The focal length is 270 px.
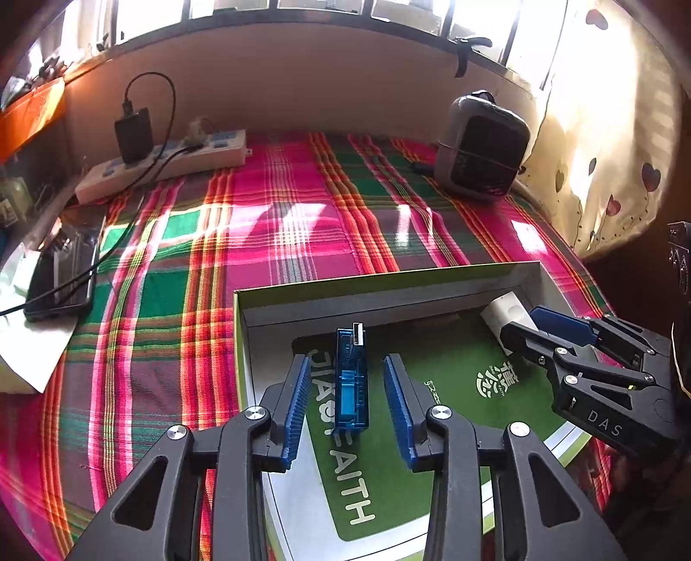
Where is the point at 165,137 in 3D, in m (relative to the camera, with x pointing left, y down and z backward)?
(0.290, -0.252, -0.302)

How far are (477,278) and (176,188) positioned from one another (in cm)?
31.0

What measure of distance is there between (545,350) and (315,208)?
217mm

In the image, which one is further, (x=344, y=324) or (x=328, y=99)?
(x=328, y=99)

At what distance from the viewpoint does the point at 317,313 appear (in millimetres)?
155

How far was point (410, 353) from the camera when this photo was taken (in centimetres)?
15.9

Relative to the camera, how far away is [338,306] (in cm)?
15.6

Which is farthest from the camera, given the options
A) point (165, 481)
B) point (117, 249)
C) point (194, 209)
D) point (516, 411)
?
point (194, 209)

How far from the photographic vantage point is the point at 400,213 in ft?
0.824

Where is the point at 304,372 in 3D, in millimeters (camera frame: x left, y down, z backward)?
(17, 33, -106)

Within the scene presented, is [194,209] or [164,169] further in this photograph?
[164,169]

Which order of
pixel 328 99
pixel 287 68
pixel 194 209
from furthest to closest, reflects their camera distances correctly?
pixel 328 99, pixel 287 68, pixel 194 209

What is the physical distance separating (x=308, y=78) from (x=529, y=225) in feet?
1.303

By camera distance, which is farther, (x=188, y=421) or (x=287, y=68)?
(x=287, y=68)

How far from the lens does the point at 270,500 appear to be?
3.73 inches

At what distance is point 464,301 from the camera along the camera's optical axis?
187mm

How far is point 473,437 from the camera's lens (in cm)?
6.4

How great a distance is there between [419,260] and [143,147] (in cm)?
36.4

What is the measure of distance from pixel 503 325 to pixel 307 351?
136 millimetres

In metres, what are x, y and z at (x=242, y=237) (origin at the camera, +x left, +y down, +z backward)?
(0.082, -0.045, -0.199)

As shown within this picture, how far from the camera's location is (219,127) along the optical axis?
0.327m

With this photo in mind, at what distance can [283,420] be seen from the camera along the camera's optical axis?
0.249ft

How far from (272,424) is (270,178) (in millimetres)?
260
